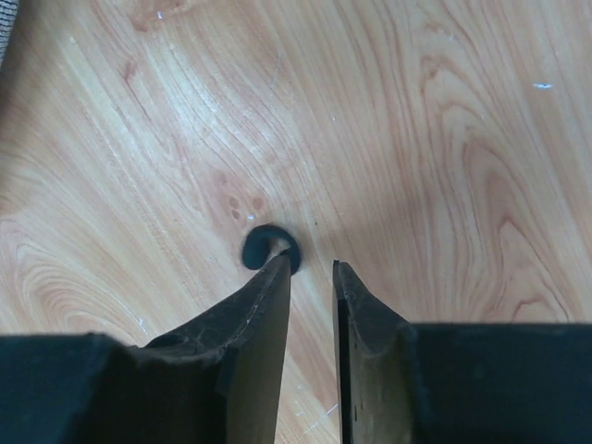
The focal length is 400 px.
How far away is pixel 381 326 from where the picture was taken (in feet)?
0.270

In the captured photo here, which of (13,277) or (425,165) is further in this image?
(13,277)

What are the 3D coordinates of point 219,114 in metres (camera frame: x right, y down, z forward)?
(-0.032, -0.046, 0.173)

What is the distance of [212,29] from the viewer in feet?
0.544

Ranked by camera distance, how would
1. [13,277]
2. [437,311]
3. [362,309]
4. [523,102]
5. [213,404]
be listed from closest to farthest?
[213,404] → [362,309] → [523,102] → [437,311] → [13,277]

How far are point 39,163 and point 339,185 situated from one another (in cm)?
13.7

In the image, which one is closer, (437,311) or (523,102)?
(523,102)

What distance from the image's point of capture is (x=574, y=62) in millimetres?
150

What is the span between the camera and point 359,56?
16.1 centimetres

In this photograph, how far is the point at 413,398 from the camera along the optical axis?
0.032 m

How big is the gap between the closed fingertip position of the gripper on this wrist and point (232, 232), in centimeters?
5.0

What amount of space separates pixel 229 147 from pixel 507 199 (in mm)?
123

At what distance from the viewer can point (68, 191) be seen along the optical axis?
0.189m

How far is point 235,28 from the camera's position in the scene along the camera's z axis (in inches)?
6.48

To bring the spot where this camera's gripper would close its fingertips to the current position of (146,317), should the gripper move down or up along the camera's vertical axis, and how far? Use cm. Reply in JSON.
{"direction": "down", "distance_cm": 3.0}

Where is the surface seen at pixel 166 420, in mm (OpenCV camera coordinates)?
(-17, 25, 52)

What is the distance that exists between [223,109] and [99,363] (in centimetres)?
14.9

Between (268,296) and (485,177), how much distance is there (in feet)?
0.368

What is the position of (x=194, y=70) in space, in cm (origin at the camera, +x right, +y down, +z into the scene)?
(-4.2, -6.4, 17.0)

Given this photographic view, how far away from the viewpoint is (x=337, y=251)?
0.589 feet

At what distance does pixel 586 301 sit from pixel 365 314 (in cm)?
14.3

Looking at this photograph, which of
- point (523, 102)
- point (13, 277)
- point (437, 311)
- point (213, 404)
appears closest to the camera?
point (213, 404)

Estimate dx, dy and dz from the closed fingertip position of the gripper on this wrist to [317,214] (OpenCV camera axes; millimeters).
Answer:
(5, -21, 28)

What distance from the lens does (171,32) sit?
0.168m

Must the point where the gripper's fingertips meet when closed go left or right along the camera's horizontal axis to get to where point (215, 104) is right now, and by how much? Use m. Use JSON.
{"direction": "left", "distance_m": 0.039}

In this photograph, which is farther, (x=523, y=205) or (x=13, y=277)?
(x=13, y=277)
